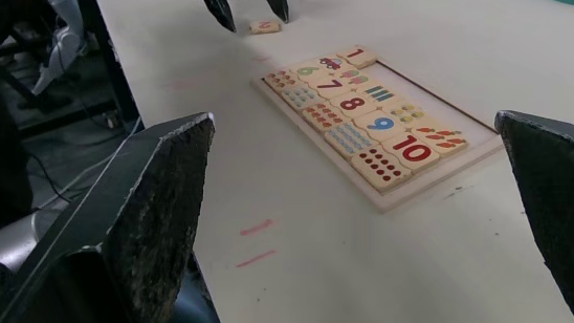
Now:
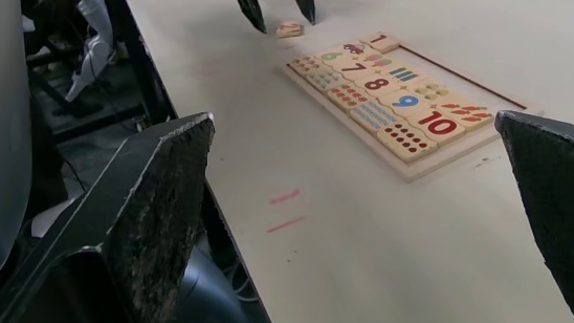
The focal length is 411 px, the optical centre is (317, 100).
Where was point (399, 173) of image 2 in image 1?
[373, 203]
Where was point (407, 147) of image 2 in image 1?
[382, 175]
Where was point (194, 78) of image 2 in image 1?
[164, 90]
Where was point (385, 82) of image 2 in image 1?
[361, 101]
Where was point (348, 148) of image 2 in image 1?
[322, 174]
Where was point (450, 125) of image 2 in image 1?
[425, 151]
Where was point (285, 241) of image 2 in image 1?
[255, 279]
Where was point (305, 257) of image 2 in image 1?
[275, 297]
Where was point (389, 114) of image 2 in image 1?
[364, 138]
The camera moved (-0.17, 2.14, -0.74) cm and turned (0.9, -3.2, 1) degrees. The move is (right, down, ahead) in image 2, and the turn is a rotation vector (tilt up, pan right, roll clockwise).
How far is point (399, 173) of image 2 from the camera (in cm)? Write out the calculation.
In image 1: (373, 203)
Lens distortion: small
Without the rotation = (373, 203) rotated by (-0.9, 3.2, -1) degrees = (399, 210)
Parallax in y = 210 - 173 = 37 px
Pixels from centre = 210 - 100 = 110 px
Depth = (focal length * move down - pixels from centre * move ahead) / parallax = (411 * 2.14 - 110 * (-0.74)) / 37 = (879.54 - (-81.4)) / 37 = 960.94 / 37 = 26.0 cm
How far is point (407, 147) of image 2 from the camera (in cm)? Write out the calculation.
In image 1: (382, 175)
Lens distortion: small
Without the rotation = (382, 175) rotated by (-0.9, 3.2, -1) degrees = (407, 181)
Parallax in y = 181 - 147 = 34 px
Pixels from centre = 181 - 100 = 81 px
Depth = (focal length * move down - pixels from centre * move ahead) / parallax = (411 * 2.14 - 81 * (-0.74)) / 34 = (879.54 - (-59.94)) / 34 = 939.48 / 34 = 27.6 cm
